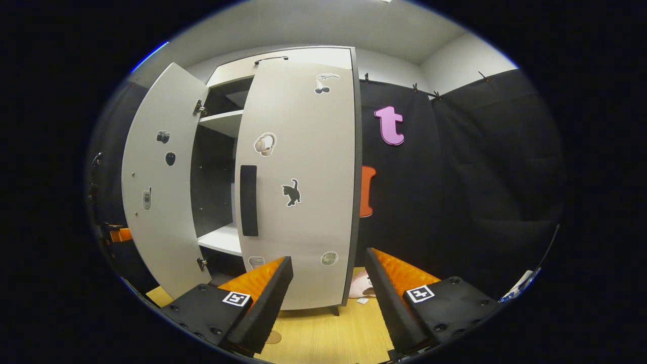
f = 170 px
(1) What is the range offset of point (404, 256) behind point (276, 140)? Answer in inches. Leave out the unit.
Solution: 21.7
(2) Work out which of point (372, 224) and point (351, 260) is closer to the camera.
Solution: point (351, 260)
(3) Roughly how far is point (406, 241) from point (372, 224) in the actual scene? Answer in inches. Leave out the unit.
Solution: 11.4
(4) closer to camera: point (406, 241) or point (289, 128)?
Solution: point (289, 128)
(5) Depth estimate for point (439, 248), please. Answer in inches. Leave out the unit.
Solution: 32.5
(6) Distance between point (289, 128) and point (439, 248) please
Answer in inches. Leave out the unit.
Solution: 46.9
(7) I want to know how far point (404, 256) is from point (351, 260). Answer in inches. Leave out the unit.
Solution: 29.9
